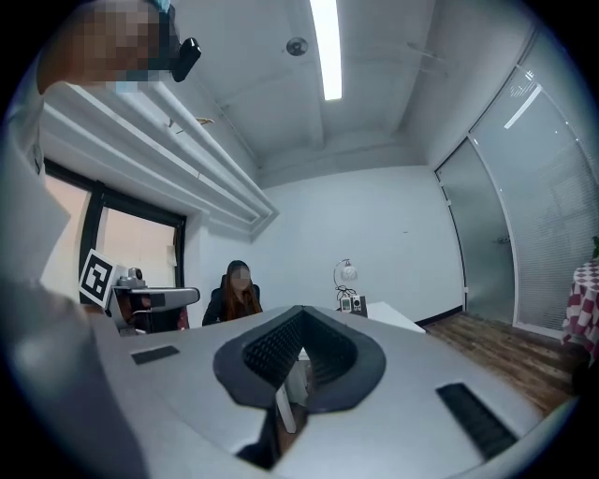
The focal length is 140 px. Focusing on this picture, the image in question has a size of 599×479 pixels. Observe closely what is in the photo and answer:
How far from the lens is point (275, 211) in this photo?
6.911 ft

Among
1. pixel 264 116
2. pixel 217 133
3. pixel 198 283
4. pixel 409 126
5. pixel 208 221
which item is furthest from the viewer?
pixel 409 126

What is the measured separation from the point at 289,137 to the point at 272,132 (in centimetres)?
31.9

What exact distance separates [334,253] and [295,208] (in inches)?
35.19

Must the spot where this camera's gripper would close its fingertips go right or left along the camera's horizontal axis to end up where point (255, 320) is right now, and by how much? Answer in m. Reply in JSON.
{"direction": "left", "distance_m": 0.025}

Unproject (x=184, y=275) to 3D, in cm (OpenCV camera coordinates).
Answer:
(-118.3, 37.4, 115.3)

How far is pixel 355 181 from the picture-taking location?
202.8 cm

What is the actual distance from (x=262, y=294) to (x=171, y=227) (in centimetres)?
148.6

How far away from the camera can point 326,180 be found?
212.2cm

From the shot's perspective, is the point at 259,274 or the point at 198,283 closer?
the point at 198,283

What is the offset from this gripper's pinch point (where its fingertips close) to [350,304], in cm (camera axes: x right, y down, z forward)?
(29.4, 34.8, 68.1)

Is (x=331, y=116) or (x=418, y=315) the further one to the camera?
(x=331, y=116)

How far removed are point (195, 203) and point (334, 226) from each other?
1721 millimetres

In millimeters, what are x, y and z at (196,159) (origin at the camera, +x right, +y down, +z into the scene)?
(-835, -616, 867)

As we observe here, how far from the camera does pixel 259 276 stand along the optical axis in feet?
6.768

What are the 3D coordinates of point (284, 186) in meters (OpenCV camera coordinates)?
(-0.297, -0.852, 2.248)

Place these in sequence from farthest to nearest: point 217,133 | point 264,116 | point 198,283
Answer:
point 264,116 > point 217,133 > point 198,283

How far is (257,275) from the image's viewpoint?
6.804ft

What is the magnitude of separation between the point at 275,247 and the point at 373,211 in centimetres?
153.1

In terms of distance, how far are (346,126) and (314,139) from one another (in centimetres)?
69.5

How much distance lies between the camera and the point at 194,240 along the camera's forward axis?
119.2 centimetres

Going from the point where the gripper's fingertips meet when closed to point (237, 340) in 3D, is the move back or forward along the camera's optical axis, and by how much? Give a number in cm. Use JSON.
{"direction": "back", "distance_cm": 5.0}

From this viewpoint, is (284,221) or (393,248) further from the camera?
(284,221)

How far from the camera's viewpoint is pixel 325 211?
80.05 inches

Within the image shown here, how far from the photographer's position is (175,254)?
1.150 metres

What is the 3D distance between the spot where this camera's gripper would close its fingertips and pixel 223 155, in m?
1.229

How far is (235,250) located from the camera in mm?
1792
